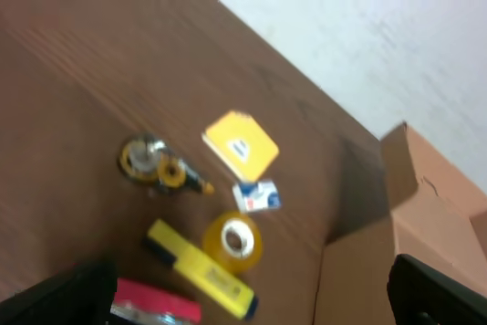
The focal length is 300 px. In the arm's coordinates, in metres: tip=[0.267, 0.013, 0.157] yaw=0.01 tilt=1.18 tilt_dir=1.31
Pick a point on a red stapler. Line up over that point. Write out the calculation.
Red stapler: pixel (157, 300)
Going straight down, the gripper lands: below the image
Gap right in the image ≈ 0.018 m
Gap up in the image ≈ 0.020 m
Image right, in the arm's axes = (cos(yaw), sin(yaw)) = (cos(0.01), sin(0.01)) = (1.000, 0.010)
Image up, in the arm's axes = (-sin(yaw), cos(yaw)) = (-0.010, 1.000)
Move = gap right · image right + gap up · image up = 0.018 · (1.000, 0.010) + 0.020 · (-0.010, 1.000) = (0.018, 0.020) m
Target = tip + move = (0.267, 0.013) + (0.018, 0.020) = (0.285, 0.033) m
Distance to move = √(0.018² + 0.020²) = 0.027 m
Lined up before moving (within 0.02 m)? 0.027 ≥ 0.02, so no
